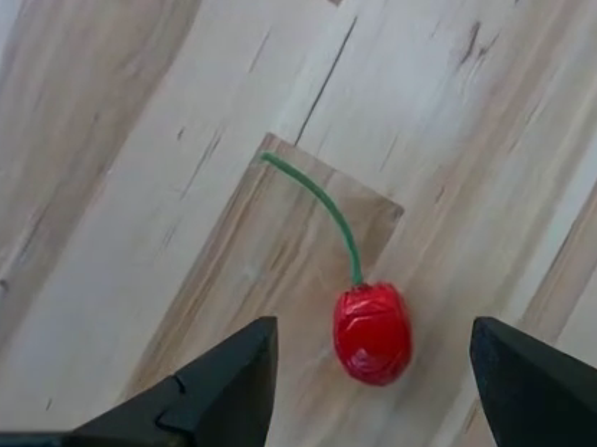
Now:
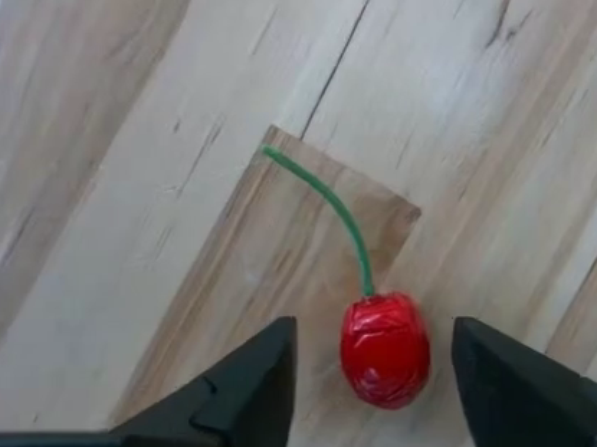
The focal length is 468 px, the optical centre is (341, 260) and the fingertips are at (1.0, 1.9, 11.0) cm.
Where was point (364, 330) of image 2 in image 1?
[354, 314]
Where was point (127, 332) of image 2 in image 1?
[136, 320]
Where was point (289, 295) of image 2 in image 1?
[285, 287]
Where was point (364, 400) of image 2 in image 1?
[355, 377]
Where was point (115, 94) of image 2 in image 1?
[123, 105]
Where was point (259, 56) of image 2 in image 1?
[256, 72]
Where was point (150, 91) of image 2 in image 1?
[155, 102]
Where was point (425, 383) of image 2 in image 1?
[408, 360]
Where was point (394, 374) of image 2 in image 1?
[382, 353]
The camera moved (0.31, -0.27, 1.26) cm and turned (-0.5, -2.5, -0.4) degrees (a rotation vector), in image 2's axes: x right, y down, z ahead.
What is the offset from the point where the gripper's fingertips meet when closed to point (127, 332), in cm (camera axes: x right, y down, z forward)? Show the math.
Same point in image 1: (136, 320)
Lens distortion: small
Corrected for the turn = (136, 320) rotated by (0.5, 2.5, 0.4) degrees = (160, 313)
Shift in x = 160 − 127 = 33 px
Pixels from centre = 160 − 341 = -181 px
Depth = (focal length × move right − pixels from centre × move ahead) ÷ shift = (468 × 0.31 − (-181) × 1.26) ÷ 33 = (145.08 − (-228.06)) ÷ 33 = 373.14 ÷ 33 = 11.3 cm
Right of the camera = (x − centre x) × depth ÷ focal length = (127 − 341) × 11.3 ÷ 468 = -5.2 cm
Down from the camera = (y − centre y) × depth ÷ focal length = (332 − 260) × 11.3 ÷ 468 = 1.7 cm
Offset = (right, down, depth) − fingertips = (-5.2, 1.7, 11.3) − (1.0, 1.9, 11.0) = (-6.2, -0.2, 0.3) cm
Between the fingers? no
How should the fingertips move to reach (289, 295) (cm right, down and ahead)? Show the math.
Same point in image 1: (285, 287)
Lens distortion: small
Corrected for the turn = (285, 287) rotated by (0.5, 2.5, 0.4) degrees = (305, 282)
Shift in x = 305 − 289 = 16 px
Pixels from centre = 305 − 341 = -36 px
Depth = (focal length × move right − pixels from centre × move ahead) ÷ shift = (468 × 0.31 − (-36) × 1.26) ÷ 16 = (145.08 − (-45.36)) ÷ 16 = 190.44 ÷ 16 = 11.9 cm
Right of the camera = (x − centre x) × depth ÷ focal length = (289 − 341) × 11.9 ÷ 468 = -1.3 cm
Down from the camera = (y − centre y) × depth ÷ focal length = (295 − 260) × 11.9 ÷ 468 = 0.9 cm
Offset = (right, down, depth) − fingertips = (-1.3, 0.9, 11.9) − (1.0, 1.9, 11.0) = (-2.3, -1.0, 0.9) cm
Between the fingers? maybe
